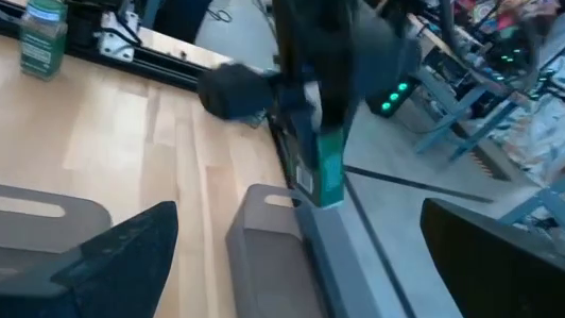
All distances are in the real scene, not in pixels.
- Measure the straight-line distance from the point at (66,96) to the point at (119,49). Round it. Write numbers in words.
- Six inches.
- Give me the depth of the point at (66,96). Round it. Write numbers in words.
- Nineteen inches.
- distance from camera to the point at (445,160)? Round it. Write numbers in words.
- One hundred thirty-four inches.
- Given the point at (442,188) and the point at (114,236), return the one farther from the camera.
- The point at (442,188).
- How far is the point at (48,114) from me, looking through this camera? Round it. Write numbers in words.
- Seventeen inches.
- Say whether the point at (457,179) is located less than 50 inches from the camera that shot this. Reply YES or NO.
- NO.
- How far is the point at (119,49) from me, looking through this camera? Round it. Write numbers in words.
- Twenty-three inches.
